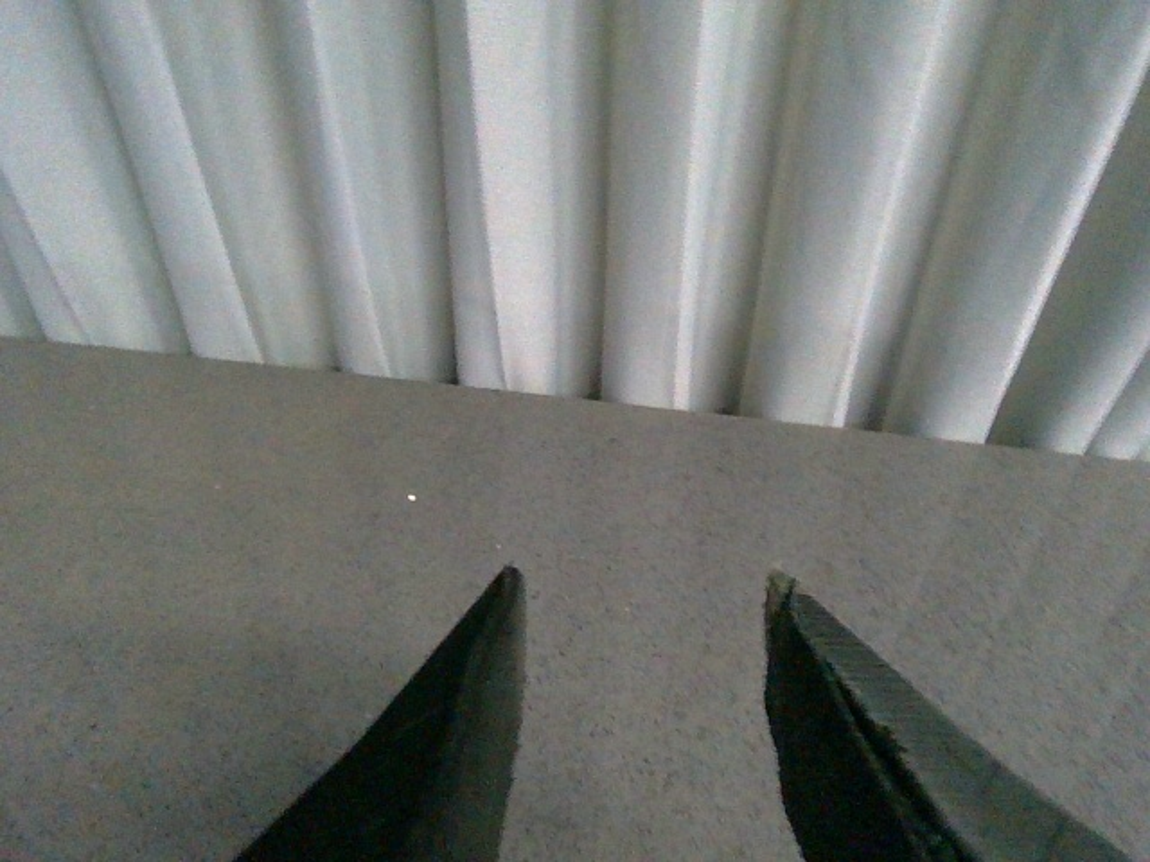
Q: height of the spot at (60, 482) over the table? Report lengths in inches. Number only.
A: 0.0
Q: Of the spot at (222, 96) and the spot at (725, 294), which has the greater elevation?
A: spot at (222, 96)
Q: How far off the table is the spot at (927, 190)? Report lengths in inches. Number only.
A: 8.5
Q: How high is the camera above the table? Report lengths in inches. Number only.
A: 13.2
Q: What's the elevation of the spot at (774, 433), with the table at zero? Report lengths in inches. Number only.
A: 0.0
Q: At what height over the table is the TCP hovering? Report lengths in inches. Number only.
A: 10.4
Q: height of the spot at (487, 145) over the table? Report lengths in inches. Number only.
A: 9.3
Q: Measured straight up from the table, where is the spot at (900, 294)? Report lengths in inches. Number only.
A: 5.1
